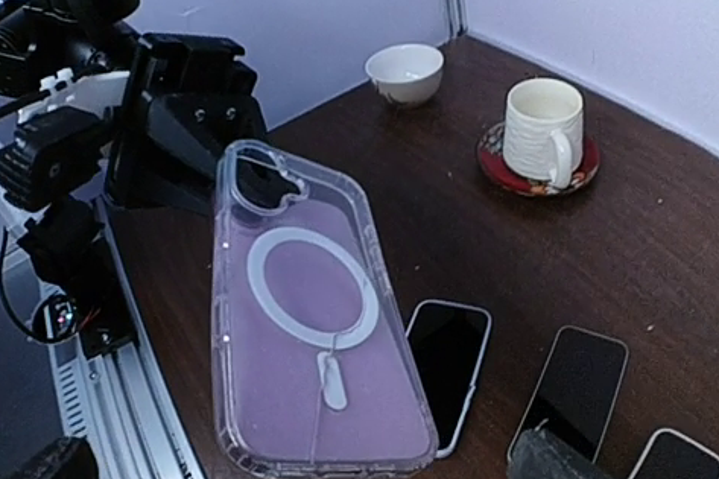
Which side of the phone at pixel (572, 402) is its near side to the gripper, left or right, as the camera sees it?
=> left
When the gripper slides sideways to push the phone, which side of the gripper leads, left or right, from the camera's view?
=> right
